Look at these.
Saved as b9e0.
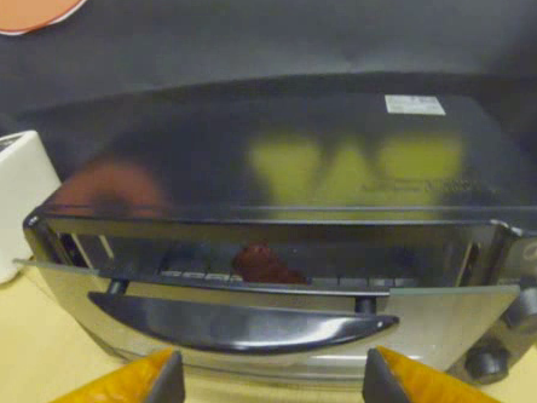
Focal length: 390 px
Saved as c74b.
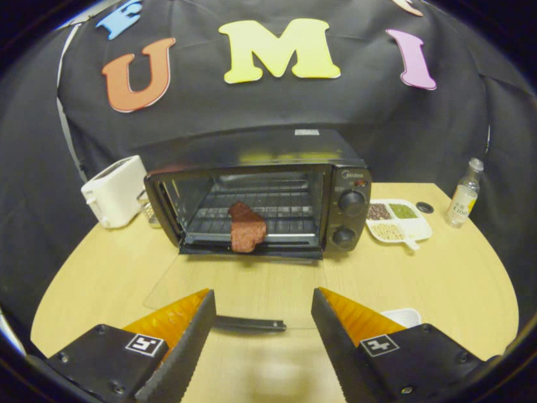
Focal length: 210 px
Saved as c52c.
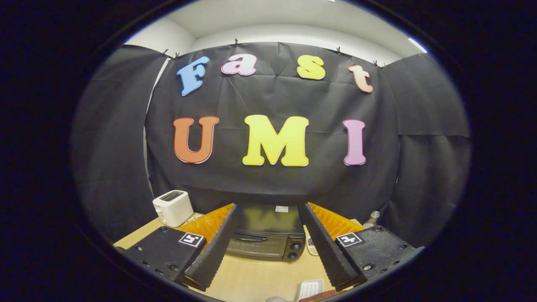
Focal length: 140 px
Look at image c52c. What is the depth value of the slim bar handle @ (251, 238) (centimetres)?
29.8 centimetres

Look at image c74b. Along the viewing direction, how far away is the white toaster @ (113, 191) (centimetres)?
43.9 centimetres

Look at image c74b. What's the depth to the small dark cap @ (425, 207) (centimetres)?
44.4 centimetres

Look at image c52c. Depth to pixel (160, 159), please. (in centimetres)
66.7 centimetres

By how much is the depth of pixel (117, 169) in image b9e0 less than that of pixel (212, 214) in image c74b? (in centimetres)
15.2 centimetres

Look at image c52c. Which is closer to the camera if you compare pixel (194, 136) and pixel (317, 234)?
pixel (317, 234)

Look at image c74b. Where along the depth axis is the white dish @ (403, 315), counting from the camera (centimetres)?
18.5 centimetres

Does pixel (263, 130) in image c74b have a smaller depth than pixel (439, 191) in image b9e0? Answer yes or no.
no

